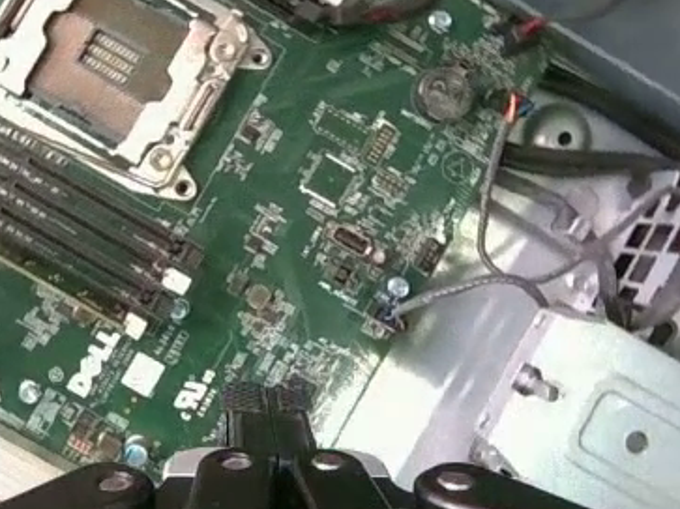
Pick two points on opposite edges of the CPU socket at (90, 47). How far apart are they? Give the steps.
Actual size: about 8.5 cm
Edges: (6, 0), (208, 114)
Apparent size = sqrt((208 - 6)^2 + (114 - 0)^2) = 232 px
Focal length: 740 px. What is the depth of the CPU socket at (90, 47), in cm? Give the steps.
Depth = focal length * actual size / apparent size = 740 * 8.5 / 232 = 27.1 cm
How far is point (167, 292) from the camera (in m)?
0.258
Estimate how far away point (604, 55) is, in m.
0.276
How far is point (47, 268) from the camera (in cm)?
27.0
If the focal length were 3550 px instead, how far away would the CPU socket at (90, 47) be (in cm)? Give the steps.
Depth = focal length * actual size / apparent size = 3550 * 8.5 / 232 = 130.1 cm
